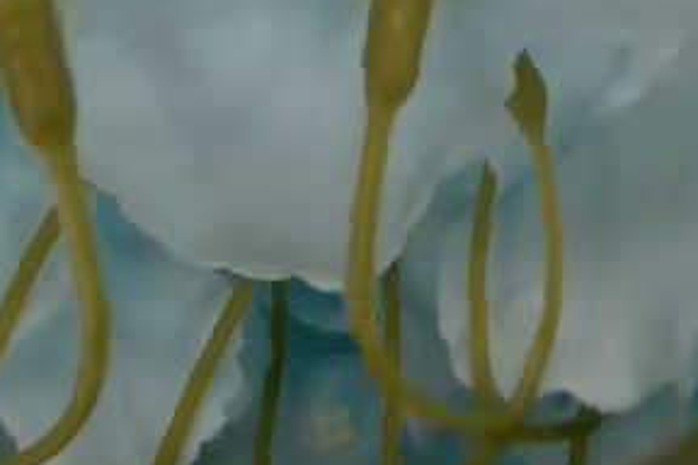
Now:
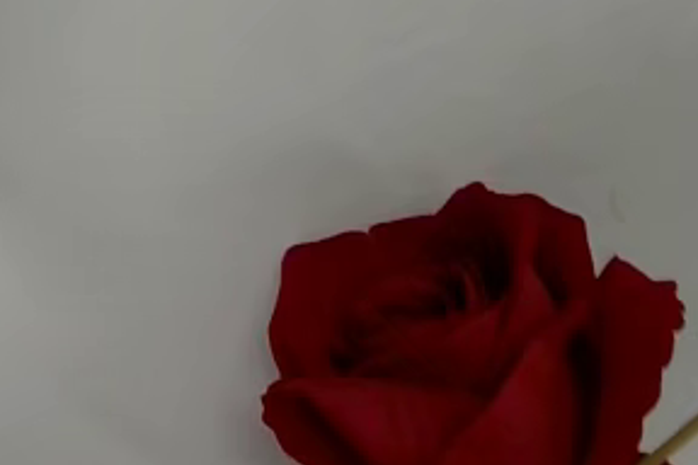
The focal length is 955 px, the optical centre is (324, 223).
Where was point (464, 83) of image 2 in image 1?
out of view
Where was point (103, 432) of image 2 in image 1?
out of view
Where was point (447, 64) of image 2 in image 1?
out of view
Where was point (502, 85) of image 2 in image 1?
out of view
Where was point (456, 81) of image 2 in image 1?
out of view
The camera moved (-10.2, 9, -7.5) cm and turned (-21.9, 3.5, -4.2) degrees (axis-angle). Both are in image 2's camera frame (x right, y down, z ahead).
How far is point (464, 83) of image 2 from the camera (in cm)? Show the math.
Match in image 1: out of view, so can't triangulate
Estimated depth ≈ 21.5 cm
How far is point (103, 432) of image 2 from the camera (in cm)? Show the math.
Match in image 1: out of view, so can't triangulate
Estimated depth ≈ 21.9 cm
